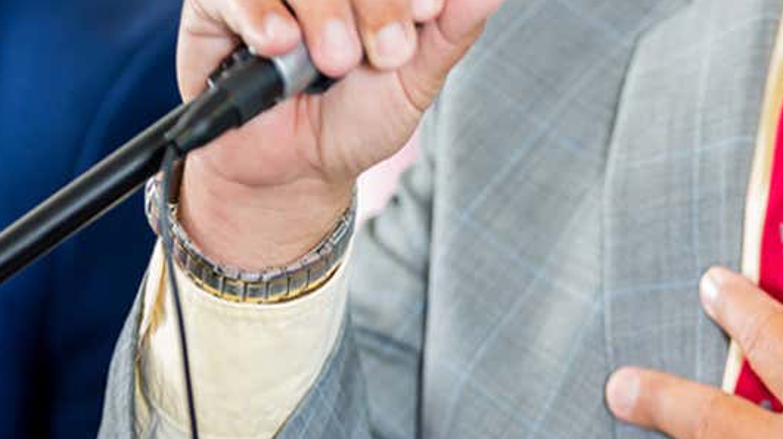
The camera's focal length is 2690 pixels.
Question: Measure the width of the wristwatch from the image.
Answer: Something like 6.6 centimeters.

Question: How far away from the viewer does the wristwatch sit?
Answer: 93.5 centimeters, roughly.

